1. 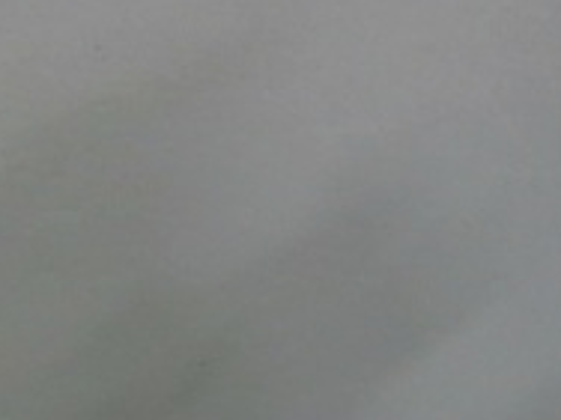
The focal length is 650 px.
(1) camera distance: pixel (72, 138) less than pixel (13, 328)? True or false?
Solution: false
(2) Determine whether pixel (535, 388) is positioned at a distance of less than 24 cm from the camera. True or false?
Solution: true
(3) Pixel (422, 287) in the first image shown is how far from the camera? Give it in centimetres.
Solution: 17.0 cm
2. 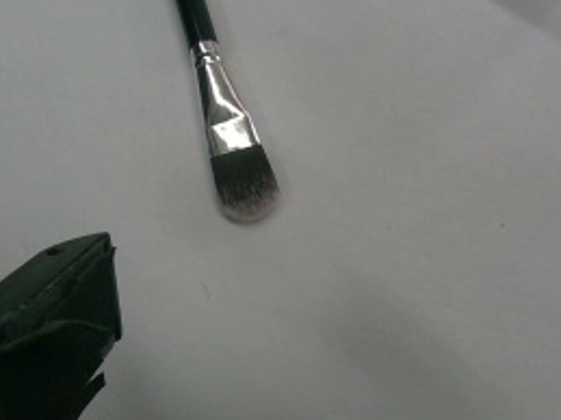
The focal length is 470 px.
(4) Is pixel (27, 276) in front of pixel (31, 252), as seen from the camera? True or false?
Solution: true
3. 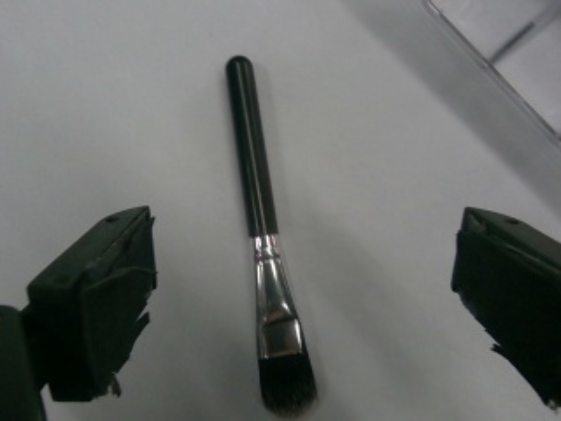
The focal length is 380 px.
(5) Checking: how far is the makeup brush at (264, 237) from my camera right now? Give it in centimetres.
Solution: 15.2 cm
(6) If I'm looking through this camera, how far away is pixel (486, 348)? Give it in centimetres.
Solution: 15.0 cm
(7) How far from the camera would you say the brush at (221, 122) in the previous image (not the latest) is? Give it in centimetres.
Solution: 17.8 cm
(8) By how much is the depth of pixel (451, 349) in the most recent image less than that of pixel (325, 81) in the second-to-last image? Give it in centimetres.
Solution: 3.3 cm
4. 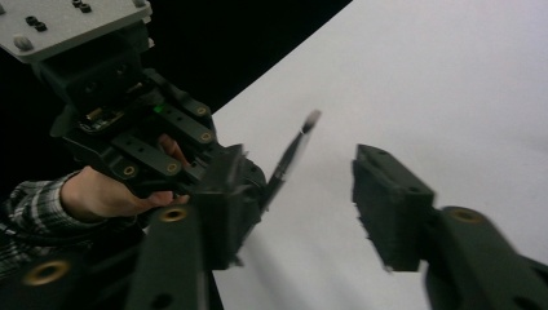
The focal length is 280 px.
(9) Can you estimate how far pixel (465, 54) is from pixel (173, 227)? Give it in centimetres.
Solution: 32.8 cm
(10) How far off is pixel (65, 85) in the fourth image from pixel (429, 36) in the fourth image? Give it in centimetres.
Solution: 36.4 cm
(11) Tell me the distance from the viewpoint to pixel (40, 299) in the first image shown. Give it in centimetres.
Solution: 15.5 cm
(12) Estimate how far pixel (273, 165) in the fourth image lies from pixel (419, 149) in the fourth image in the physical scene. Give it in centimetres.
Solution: 15.4 cm
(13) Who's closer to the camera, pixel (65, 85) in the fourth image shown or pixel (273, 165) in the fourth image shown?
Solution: pixel (65, 85) in the fourth image shown
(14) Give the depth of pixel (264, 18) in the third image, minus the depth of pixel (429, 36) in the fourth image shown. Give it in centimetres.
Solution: -16.5 cm
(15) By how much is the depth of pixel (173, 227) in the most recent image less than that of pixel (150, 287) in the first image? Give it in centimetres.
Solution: 9.3 cm
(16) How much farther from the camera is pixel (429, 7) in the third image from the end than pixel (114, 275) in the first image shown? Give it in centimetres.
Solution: 3.0 cm
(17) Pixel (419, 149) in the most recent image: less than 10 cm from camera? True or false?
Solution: false
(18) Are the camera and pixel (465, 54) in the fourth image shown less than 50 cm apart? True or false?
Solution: true
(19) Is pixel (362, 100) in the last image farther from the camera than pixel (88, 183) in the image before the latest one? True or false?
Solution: true
